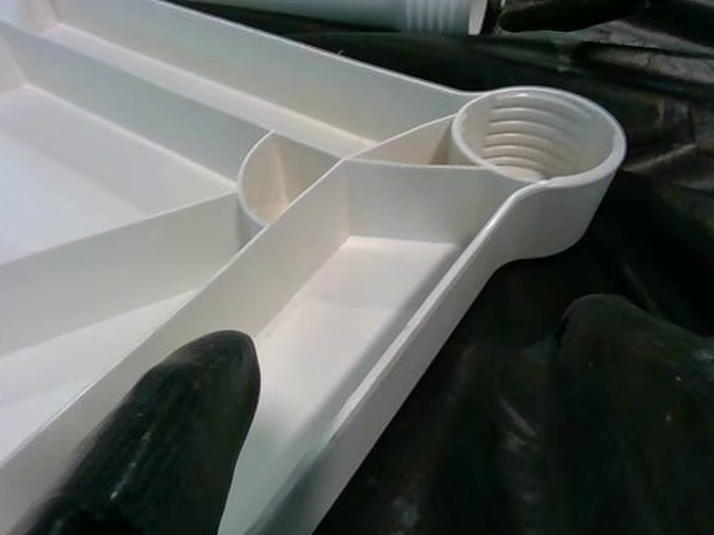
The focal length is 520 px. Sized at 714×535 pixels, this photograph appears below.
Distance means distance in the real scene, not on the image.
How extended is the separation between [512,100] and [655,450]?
0.507 ft

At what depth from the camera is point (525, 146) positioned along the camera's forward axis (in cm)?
20.2

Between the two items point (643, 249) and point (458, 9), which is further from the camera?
point (458, 9)

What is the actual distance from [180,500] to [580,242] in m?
0.169

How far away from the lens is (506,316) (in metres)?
0.170

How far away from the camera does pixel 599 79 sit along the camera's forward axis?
10.11 inches

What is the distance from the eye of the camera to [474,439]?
5.63 inches

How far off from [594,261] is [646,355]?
0.389 ft

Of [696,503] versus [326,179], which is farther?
[326,179]

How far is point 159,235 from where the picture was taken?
6.52 inches

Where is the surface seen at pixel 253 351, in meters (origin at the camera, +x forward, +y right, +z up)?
(0.098, -0.019, -0.016)

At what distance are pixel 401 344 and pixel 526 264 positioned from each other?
8.9cm

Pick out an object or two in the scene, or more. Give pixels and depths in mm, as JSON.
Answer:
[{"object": "empty threaded socket", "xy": [537, 135], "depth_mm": 199}]

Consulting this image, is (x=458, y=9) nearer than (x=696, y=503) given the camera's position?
No

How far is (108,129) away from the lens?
244 millimetres

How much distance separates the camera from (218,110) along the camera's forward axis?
0.207 metres

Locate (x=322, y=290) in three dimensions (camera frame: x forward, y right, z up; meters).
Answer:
(0.168, -0.011, -0.008)

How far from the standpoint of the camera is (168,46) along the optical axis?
27.1 centimetres
